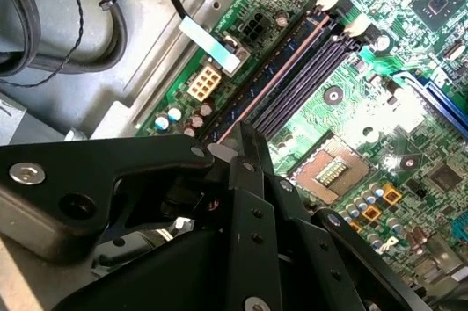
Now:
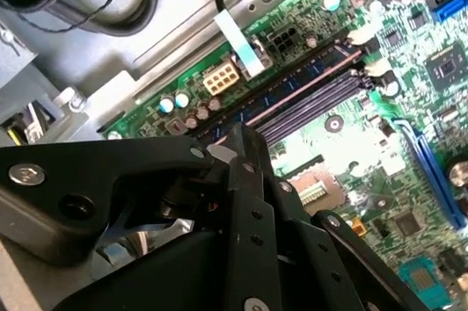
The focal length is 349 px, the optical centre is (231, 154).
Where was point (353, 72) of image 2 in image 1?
[335, 38]
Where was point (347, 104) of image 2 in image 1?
[341, 71]
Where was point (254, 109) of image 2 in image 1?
[242, 104]
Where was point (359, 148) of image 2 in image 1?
[367, 113]
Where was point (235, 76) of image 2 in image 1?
[217, 77]
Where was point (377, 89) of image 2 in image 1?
[366, 47]
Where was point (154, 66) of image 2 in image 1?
[142, 88]
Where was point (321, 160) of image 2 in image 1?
[331, 135]
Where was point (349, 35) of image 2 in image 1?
[318, 2]
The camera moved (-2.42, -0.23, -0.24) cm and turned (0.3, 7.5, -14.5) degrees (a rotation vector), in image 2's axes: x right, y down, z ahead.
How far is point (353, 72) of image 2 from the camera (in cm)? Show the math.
Same point in image 1: (335, 38)
Lens distortion: small
Corrected for the turn = (335, 38) rotated by (-0.3, -7.5, 14.5) degrees = (311, 67)
Disparity in x = 311 − 353 = -42 px
Pixels from centre = 311 − 231 = 80 px
Depth = (focal length × move right − pixels from centre × move ahead) / disparity = (349 × (-2.42) − 80 × (-0.24)) / (-42) = (-844.58 − (-19.2)) / (-42) = -825.38 / (-42) = 19.7 cm
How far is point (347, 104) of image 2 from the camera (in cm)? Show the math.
Same point in image 1: (341, 71)
Lens distortion: small
Corrected for the turn = (341, 71) rotated by (-0.3, -7.5, 14.5) degrees = (309, 99)
Disparity in x = 309 − 347 = -38 px
Pixels from centre = 309 − 231 = 78 px
Depth = (focal length × move right − pixels from centre × move ahead) / disparity = (349 × (-2.42) − 78 × (-0.24)) / (-38) = (-844.58 − (-18.72)) / (-38) = -825.86 / (-38) = 21.7 cm
